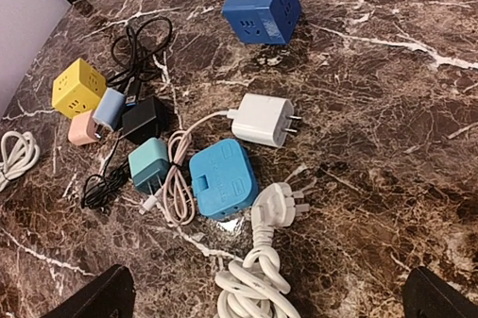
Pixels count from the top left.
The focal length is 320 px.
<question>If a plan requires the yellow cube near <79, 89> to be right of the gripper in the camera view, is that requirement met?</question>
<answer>No</answer>
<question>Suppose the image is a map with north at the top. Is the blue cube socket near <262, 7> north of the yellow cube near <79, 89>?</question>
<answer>Yes</answer>
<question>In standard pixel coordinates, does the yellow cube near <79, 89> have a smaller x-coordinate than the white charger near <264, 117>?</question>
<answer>Yes</answer>
